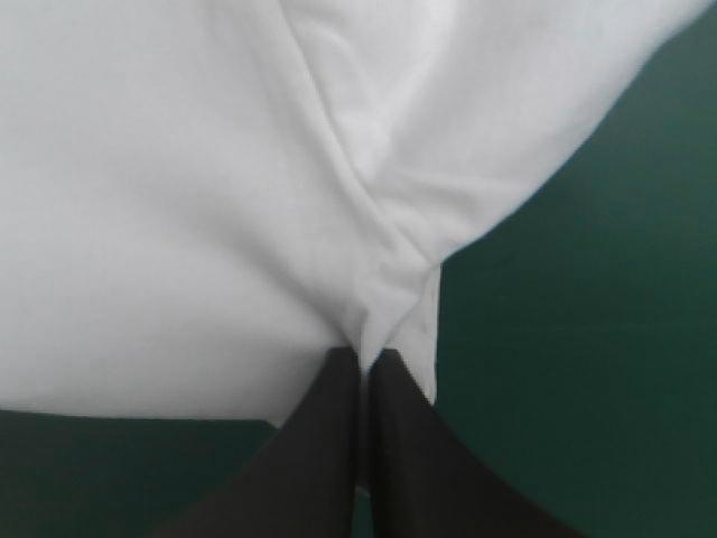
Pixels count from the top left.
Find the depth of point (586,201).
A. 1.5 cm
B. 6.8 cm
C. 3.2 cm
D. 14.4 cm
D

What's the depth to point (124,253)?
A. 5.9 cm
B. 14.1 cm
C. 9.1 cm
B

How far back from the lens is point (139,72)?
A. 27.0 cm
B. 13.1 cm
B

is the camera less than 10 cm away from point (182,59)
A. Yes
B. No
B

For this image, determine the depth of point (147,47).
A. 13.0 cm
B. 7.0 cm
A

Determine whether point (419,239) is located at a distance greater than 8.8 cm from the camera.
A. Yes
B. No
A

